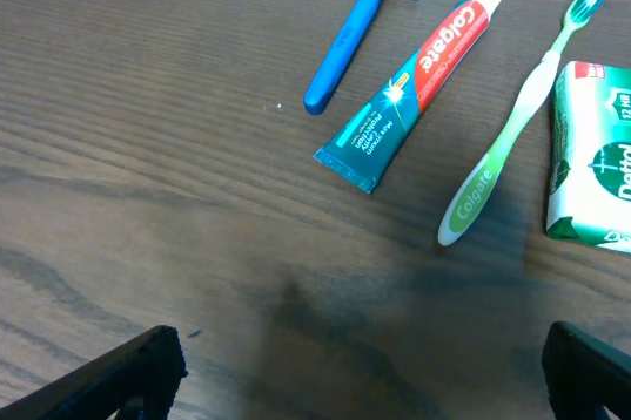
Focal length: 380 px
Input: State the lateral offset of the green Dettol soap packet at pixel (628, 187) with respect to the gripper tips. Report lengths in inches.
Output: right 4.4 in
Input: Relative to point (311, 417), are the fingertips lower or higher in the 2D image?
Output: higher
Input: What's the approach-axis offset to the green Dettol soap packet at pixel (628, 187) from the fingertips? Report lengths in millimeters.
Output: 69 mm
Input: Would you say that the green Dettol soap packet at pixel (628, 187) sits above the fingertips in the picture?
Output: yes
